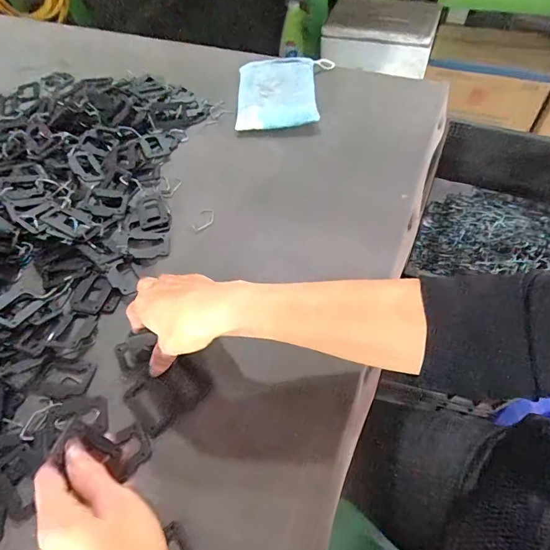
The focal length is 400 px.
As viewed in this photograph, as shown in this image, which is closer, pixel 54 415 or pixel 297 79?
pixel 54 415

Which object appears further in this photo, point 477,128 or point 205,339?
point 477,128

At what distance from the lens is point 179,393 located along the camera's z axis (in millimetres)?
366

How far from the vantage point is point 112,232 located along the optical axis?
484 mm

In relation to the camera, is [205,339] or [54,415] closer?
[205,339]

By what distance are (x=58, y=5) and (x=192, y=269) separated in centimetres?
197.6

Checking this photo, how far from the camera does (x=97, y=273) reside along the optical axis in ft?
1.46

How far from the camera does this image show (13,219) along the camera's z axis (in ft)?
1.56

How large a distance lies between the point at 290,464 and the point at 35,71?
30.76 inches

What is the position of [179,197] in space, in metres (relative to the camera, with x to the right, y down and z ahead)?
(-0.128, -0.103, 0.539)

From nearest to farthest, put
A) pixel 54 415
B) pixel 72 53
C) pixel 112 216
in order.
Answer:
pixel 54 415 < pixel 112 216 < pixel 72 53

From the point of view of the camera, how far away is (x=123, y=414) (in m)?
0.36

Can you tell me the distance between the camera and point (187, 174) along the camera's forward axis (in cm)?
54.5

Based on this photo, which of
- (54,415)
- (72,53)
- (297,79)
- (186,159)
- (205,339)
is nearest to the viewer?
(205,339)

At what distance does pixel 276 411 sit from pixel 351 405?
6.5 cm

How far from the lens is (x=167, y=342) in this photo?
0.32 m

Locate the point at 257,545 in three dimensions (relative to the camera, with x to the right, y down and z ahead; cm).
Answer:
(-1.3, 20.6, 30.4)

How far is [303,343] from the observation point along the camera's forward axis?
31.0 centimetres

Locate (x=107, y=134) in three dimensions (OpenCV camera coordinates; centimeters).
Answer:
(-23.7, -19.9, 57.5)

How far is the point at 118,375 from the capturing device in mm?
380

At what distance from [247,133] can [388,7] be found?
59.98 inches

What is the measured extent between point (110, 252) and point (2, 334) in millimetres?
133

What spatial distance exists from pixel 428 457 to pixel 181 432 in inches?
11.64
